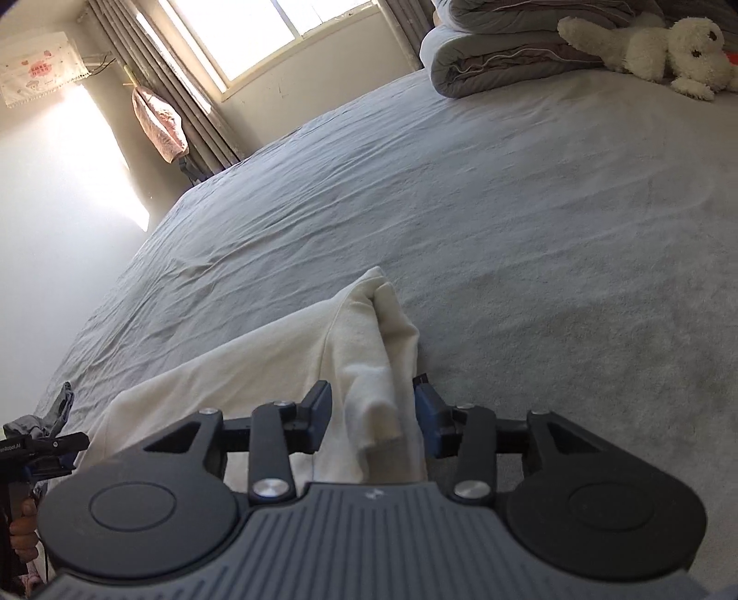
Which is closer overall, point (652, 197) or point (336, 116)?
point (652, 197)

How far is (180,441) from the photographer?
70 mm

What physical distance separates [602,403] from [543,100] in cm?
47.0

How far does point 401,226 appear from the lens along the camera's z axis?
0.337m

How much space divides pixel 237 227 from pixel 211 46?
247.0 cm

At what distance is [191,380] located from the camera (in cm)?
23.0

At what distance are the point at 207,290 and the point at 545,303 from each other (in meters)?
0.461

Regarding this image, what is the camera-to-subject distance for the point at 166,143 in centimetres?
194.8

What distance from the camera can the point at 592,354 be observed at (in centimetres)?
15.1

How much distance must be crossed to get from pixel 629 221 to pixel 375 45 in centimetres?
242.5

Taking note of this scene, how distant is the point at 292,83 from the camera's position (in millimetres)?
2072

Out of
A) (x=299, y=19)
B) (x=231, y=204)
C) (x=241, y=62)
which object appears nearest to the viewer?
(x=231, y=204)

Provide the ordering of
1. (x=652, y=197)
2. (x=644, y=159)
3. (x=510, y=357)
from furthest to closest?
(x=644, y=159) → (x=652, y=197) → (x=510, y=357)

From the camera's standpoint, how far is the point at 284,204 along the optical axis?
1.905 feet

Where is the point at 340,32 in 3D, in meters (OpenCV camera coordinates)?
(-0.220, -1.900, 1.807)

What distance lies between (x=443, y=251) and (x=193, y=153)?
2.700m

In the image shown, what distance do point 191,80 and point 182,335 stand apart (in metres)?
2.572

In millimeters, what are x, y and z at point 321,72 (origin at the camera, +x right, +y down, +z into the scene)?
(-361, -1669, 2019)

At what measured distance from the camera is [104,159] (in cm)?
166.9

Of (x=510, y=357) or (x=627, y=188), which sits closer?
(x=510, y=357)

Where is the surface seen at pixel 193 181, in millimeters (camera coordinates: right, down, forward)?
(-1403, -991, 2319)

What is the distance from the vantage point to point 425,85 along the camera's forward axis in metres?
0.863

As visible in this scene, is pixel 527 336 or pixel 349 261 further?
pixel 349 261
